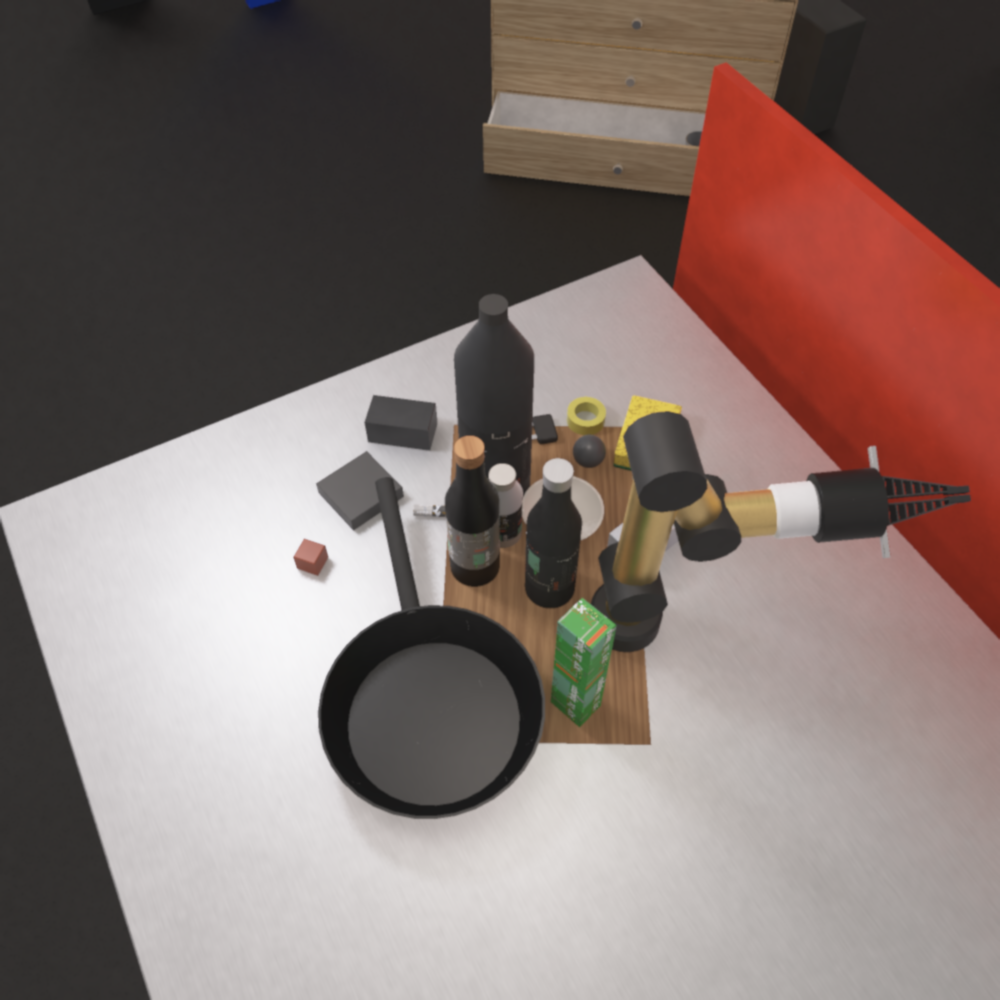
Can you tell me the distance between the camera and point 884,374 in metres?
1.256

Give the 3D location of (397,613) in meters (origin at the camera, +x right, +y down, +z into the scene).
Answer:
(-0.115, 0.127, 1.106)

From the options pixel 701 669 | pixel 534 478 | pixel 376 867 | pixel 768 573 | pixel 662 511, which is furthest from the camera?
pixel 534 478

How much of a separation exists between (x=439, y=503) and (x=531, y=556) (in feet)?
0.665

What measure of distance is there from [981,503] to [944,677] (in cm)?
22.9

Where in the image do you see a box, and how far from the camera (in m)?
(355, 490), 1.230 m

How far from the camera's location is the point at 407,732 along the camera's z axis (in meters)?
1.069

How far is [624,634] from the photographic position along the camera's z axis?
3.610 feet

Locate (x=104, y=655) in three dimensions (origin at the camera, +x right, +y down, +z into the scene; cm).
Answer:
(-45.1, 17.7, 112.8)

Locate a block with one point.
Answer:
(401, 422)

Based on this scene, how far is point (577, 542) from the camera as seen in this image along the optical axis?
3.493ft

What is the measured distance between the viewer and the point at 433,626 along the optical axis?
112.0 cm

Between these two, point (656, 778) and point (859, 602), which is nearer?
point (656, 778)

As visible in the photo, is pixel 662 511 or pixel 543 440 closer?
pixel 662 511

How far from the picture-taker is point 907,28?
3336 mm

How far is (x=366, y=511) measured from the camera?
3.982ft

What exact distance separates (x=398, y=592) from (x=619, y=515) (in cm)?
29.9

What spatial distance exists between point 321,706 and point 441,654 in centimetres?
15.1

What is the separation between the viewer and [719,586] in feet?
3.856
